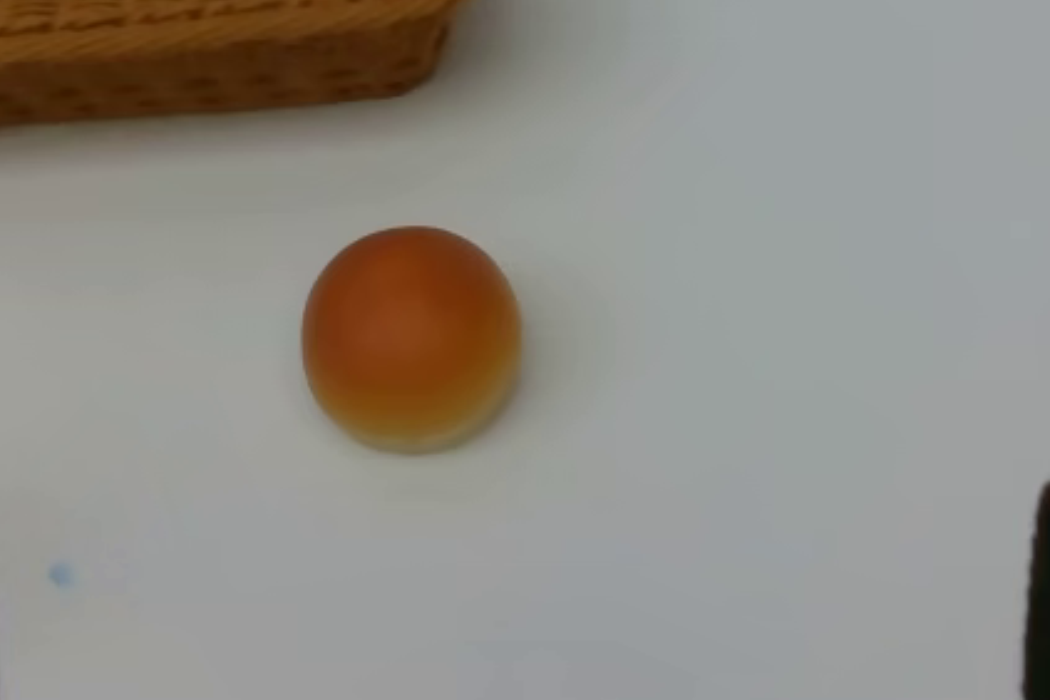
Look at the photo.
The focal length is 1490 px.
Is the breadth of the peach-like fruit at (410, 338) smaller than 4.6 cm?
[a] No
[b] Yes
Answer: a
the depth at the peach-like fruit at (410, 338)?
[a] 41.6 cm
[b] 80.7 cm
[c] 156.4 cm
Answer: a
